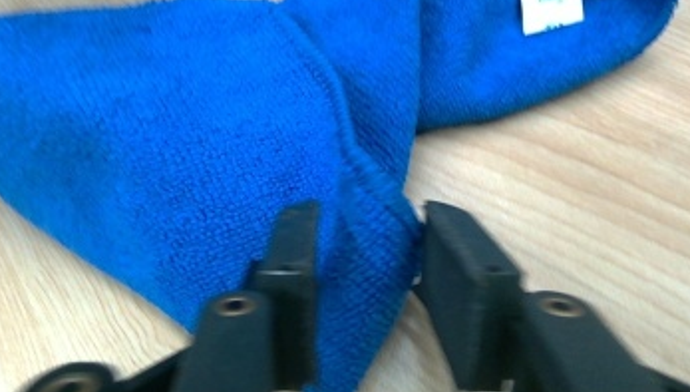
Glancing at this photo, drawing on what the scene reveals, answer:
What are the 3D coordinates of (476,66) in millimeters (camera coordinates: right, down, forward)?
(46, -45, 154)

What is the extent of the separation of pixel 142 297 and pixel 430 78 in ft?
0.40

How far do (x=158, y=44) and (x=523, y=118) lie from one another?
126 millimetres

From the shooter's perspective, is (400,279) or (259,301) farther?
(400,279)

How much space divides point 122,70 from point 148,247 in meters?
0.06

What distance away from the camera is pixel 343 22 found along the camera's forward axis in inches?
5.46

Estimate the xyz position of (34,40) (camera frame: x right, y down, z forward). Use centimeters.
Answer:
(-9.5, -4.7, 13.0)

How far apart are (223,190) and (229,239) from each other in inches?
0.47

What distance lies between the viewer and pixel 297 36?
0.12m

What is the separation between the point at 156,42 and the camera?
5.34 inches

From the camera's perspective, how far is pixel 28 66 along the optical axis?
0.13 metres

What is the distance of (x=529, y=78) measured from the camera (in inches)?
6.03

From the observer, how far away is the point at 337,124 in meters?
0.11

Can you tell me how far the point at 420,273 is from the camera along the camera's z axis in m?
0.10

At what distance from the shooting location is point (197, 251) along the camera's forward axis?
0.336 feet

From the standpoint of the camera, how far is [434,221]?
3.57 inches

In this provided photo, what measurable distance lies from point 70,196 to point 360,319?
8.6 centimetres

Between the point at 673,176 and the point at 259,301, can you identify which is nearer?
the point at 259,301

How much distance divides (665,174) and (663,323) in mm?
49

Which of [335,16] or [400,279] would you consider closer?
[400,279]

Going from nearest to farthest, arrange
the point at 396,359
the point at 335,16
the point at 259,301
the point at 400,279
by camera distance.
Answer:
1. the point at 259,301
2. the point at 400,279
3. the point at 396,359
4. the point at 335,16

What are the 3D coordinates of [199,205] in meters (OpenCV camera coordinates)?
(-0.035, 0.002, 0.102)

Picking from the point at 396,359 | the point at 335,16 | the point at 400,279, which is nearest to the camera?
the point at 400,279
